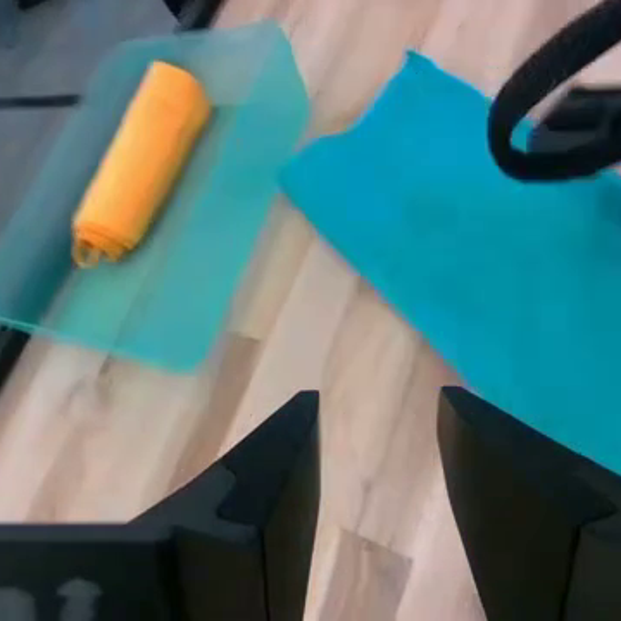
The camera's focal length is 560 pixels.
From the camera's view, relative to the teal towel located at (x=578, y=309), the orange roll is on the left.
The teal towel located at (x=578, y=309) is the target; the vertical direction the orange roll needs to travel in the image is down.
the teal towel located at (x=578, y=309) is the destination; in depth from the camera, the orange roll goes closer
